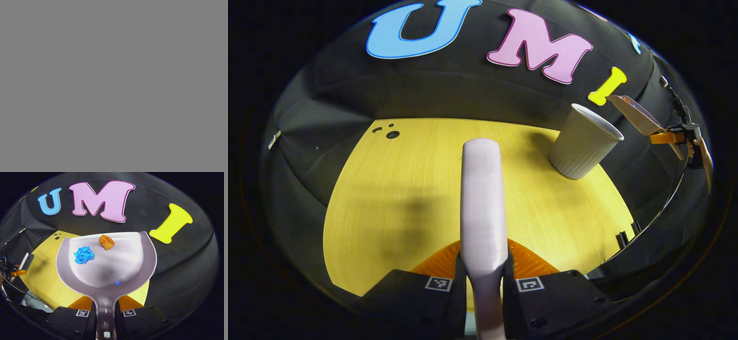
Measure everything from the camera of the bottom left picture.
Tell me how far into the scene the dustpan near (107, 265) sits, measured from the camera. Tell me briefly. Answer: The range from the camera to the dustpan near (107, 265) is 15.3 centimetres.
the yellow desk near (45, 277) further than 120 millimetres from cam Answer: Yes
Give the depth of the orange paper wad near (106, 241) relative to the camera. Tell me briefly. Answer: In this image, the depth of the orange paper wad near (106, 241) is roughly 16.5 centimetres.
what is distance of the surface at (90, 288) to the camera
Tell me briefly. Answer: The distance between the lens and the surface at (90, 288) is 12.2 centimetres.
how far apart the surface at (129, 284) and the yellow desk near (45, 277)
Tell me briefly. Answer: The 3D distance between the surface at (129, 284) and the yellow desk near (45, 277) comes to 36.9 centimetres.
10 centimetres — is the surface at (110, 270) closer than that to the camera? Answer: No
